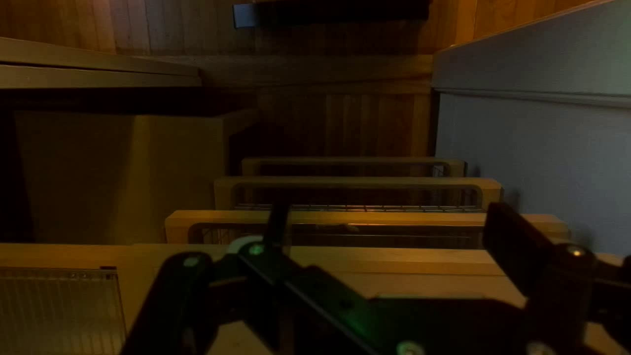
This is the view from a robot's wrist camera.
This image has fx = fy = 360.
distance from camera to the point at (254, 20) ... 128.3cm
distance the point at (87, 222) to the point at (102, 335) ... 65.7cm
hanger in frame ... No
